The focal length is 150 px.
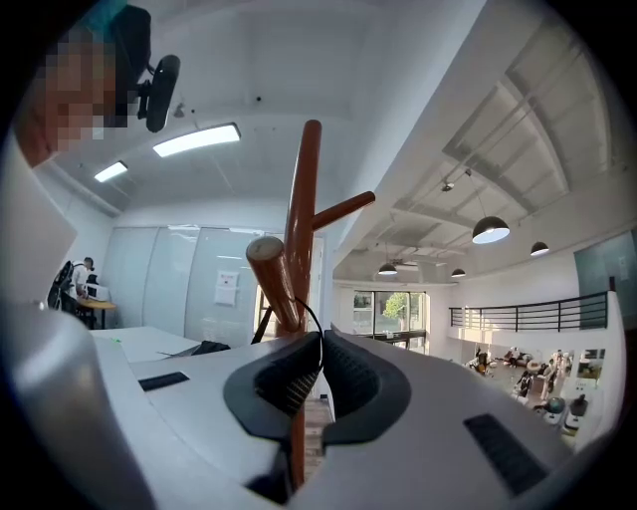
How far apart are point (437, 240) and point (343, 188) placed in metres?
3.828

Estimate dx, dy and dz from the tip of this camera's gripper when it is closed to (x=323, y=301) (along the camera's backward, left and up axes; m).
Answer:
(-1.980, -0.036, -0.571)

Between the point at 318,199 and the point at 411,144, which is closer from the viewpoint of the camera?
the point at 411,144

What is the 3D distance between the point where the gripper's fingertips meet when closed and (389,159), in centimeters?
98.7

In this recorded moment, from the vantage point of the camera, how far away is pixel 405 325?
209.24 inches

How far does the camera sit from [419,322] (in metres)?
5.391

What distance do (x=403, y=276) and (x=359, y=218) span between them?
14.382 ft

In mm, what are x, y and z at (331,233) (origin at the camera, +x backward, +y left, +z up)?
(-2342, -157, 373)

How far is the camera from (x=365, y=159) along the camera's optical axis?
4.107 feet

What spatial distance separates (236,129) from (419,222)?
4.061m

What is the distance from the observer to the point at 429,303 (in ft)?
17.371

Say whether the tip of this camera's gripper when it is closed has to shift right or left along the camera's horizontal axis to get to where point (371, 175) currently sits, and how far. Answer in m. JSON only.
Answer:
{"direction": "right", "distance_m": 0.398}

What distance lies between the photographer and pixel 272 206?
2457 mm

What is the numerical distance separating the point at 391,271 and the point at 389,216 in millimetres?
1515

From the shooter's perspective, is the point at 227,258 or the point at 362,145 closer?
the point at 362,145

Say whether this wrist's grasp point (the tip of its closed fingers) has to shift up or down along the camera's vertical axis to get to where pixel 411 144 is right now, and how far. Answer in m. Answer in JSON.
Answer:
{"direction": "up", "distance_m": 0.615}

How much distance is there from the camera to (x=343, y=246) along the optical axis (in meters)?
2.086

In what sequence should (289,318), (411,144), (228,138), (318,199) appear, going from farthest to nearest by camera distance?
1. (318,199)
2. (228,138)
3. (411,144)
4. (289,318)

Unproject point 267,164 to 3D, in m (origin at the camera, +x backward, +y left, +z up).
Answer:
(-2.443, 1.012, 1.712)

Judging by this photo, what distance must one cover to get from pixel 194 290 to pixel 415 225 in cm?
490.3

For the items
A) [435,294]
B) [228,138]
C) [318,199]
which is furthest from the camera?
[435,294]

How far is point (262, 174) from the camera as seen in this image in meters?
2.569

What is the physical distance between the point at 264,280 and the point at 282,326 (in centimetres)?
6.4

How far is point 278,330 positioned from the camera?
12.8 centimetres

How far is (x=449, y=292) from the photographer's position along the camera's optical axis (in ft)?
17.386

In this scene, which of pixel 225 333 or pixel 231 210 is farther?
pixel 231 210

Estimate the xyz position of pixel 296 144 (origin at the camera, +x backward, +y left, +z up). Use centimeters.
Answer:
(-208.2, 41.7, 181.2)
